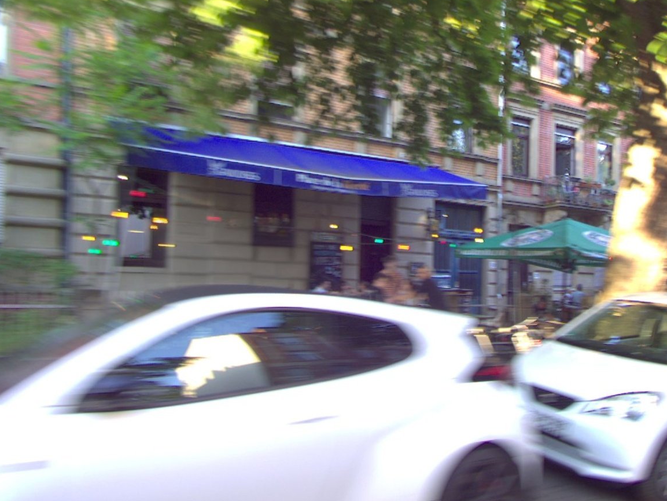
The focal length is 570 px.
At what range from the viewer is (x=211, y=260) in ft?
47.3

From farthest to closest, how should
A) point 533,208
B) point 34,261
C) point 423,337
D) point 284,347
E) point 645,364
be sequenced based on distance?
1. point 533,208
2. point 34,261
3. point 645,364
4. point 423,337
5. point 284,347

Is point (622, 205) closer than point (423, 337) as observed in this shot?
No

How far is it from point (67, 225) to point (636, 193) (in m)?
11.5

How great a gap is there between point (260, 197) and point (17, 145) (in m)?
6.93

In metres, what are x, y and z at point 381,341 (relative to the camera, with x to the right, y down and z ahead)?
(0.29, 0.52, 3.35)

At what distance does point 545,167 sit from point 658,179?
1385cm

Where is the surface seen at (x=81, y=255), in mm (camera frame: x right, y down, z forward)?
(-5590, 137, 13279)

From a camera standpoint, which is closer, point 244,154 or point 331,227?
point 244,154

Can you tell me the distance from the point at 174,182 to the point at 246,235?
209 cm

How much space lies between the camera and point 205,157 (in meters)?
11.8

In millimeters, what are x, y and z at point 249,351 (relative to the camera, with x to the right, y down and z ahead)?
(-441, 518, 3041)

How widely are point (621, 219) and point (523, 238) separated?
246 inches

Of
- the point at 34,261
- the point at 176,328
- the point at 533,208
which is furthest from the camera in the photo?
the point at 533,208

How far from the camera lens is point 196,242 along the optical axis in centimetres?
1439

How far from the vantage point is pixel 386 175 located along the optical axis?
46.5 ft

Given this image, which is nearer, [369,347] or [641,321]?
[369,347]

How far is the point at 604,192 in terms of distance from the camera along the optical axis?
21.1 metres

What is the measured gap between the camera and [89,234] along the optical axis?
1227 cm

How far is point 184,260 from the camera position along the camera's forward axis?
1424 centimetres

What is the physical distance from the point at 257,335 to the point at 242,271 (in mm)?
11906

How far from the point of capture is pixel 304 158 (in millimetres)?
14122

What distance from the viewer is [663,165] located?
21.5 feet
